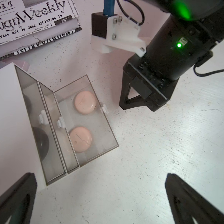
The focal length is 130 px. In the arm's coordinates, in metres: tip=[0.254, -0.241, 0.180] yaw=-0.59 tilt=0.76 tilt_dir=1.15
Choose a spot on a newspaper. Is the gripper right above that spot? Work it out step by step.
Newspaper: at (17, 29)
Going straight down, the gripper lands at: (119, 159)
Gap right in the picture ≈ -0.222 m
Gap up in the picture ≈ 0.270 m
Picture right, in the arm's axes = (cos(yaw), sin(yaw)) = (cos(-0.59), sin(-0.59)) = (0.831, -0.556)
Picture up, in the arm's axes = (-sin(yaw), cos(yaw)) = (0.556, 0.831)
Move = gap right · picture right + gap up · picture up = -0.222 · (0.831, -0.556) + 0.270 · (0.556, 0.831) = (-0.034, 0.348) m
Goal = tip + move = (0.254, -0.241) + (-0.034, 0.348) = (0.220, 0.107) m
Distance to move = √((-0.034)² + 0.348²) = 0.350 m
Lined up (within 0.02 m)? 0.350 ≥ 0.02, so no
